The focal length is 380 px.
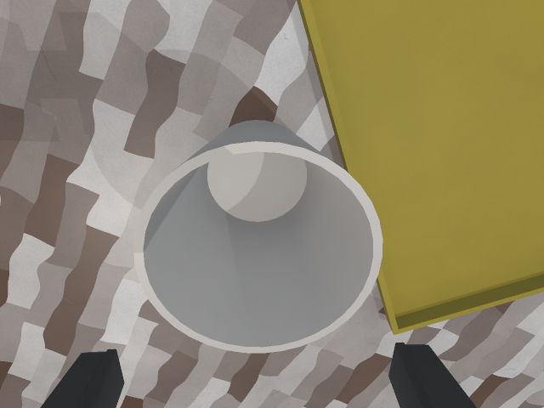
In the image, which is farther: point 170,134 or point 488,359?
point 488,359

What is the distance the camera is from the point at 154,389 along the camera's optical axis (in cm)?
25.3

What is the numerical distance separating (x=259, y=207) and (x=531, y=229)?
14.9 centimetres

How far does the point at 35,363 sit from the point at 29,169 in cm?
13.1

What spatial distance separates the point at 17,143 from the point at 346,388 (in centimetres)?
24.3

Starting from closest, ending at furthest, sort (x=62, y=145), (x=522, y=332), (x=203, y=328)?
(x=203, y=328) → (x=62, y=145) → (x=522, y=332)

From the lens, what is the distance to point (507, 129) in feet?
0.608

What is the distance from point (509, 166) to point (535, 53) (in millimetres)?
53

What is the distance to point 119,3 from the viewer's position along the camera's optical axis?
0.158 m

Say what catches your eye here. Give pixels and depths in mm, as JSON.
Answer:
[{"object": "cup", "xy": [257, 242], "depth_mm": 185}]

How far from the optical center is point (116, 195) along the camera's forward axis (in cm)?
19.4

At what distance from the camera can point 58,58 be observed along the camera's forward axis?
0.543 ft

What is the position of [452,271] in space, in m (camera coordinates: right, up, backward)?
(0.103, -0.039, -0.220)

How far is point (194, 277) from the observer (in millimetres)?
149

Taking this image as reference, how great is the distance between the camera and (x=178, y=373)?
0.248m

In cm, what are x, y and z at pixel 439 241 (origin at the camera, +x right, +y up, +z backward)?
(9.2, -2.1, -21.1)

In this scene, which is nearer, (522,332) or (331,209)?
(331,209)

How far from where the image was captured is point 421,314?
0.228m
